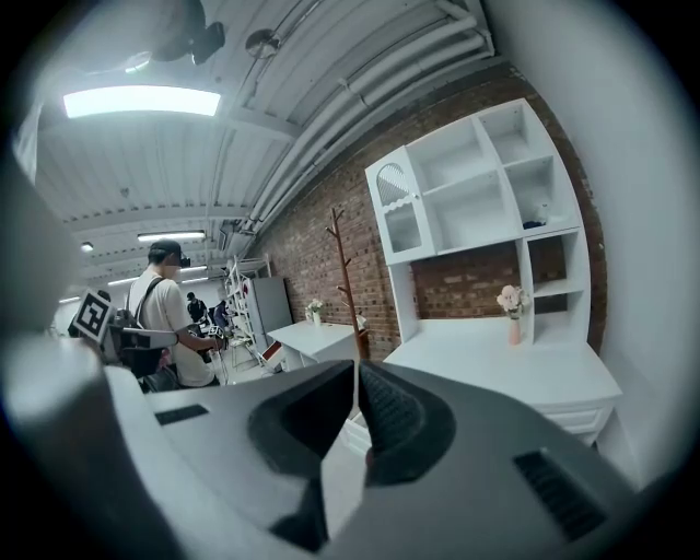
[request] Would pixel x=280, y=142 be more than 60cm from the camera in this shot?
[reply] Yep.
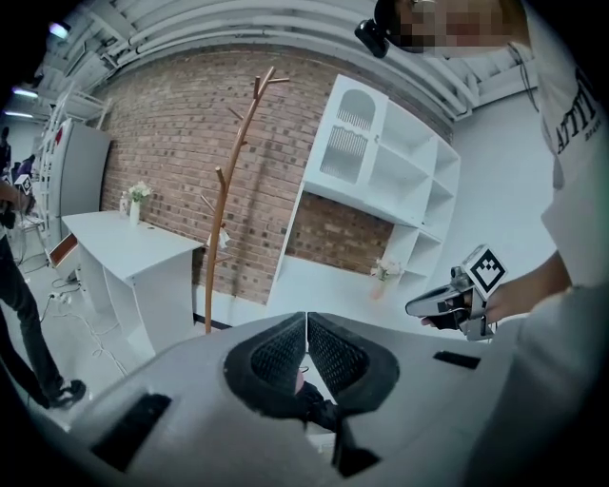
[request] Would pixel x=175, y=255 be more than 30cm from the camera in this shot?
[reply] Yep.
